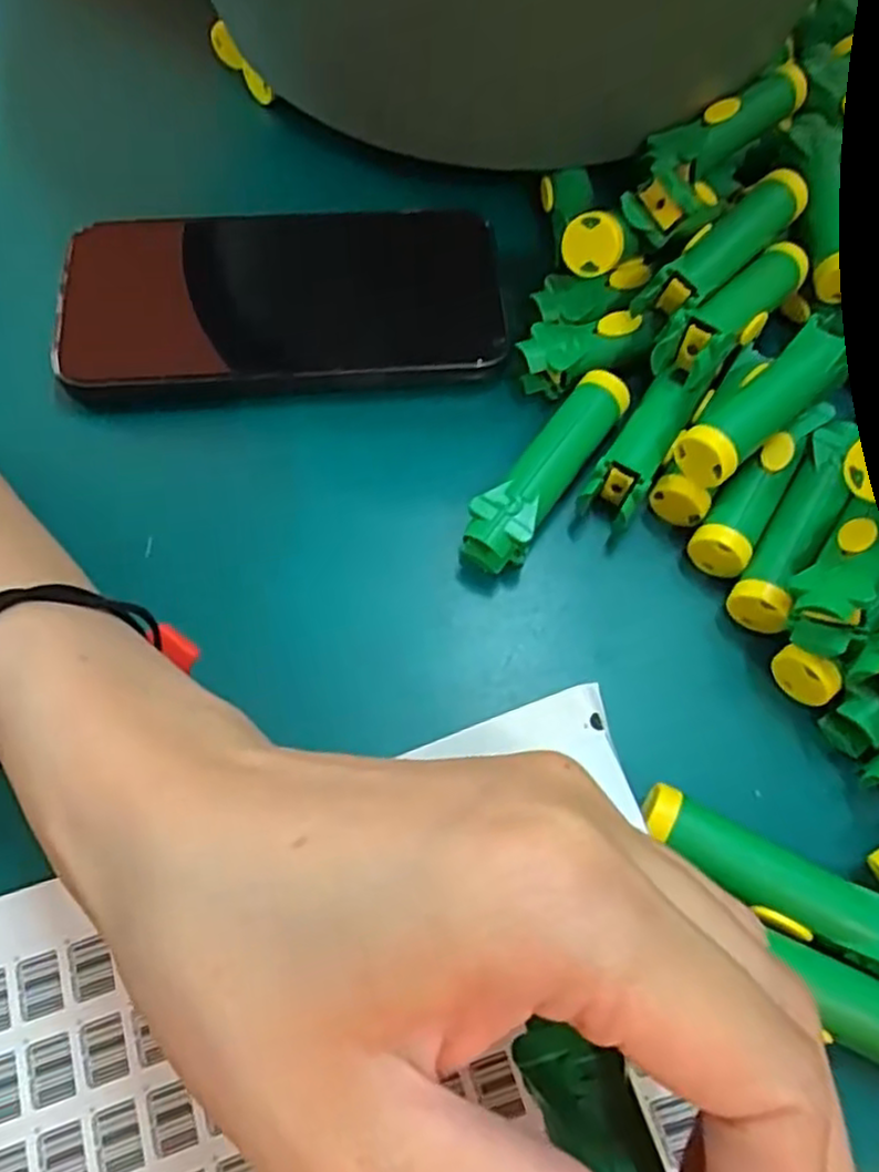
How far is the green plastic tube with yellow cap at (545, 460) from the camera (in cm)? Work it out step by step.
Opposite edges: (608, 371), (474, 566)
True size ≈ 8.1 cm
Apparent size = √((608 − 474)² + (566 − 371)²) = 237 px
Focal length ≈ 790 px
Depth = focal length × true size / apparent size = 790 × 8.1 / 237 = 27.0 cm
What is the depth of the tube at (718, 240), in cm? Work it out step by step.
Opposite edges: (639, 313), (797, 171)
True size ≈ 7.6 cm
Apparent size = √((797 − 639)² + (313 − 171)²) = 212 px
Depth = focal length × true size / apparent size = 790 × 7.6 / 212 = 28.3 cm
